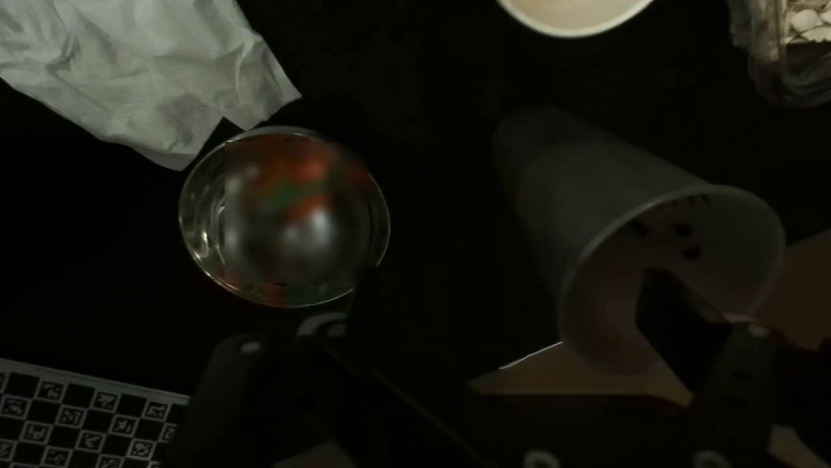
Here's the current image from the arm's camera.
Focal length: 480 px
Turned upside down by a half turn, would the image show the small metal bowl at (286, 214) in its right half? Answer in JSON. -> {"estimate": "yes"}
Suppose the picture is shown in a mirror. Does the tall cup then appear on the right? Answer in JSON. -> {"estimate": "no"}
